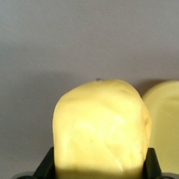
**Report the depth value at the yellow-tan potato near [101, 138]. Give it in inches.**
5.2 inches

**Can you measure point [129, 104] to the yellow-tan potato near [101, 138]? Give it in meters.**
0.025 meters

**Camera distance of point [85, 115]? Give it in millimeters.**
133 millimeters

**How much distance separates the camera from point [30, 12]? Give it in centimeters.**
24.7 centimeters

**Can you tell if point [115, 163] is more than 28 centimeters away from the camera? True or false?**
False

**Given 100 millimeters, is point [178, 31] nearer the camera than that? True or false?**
False

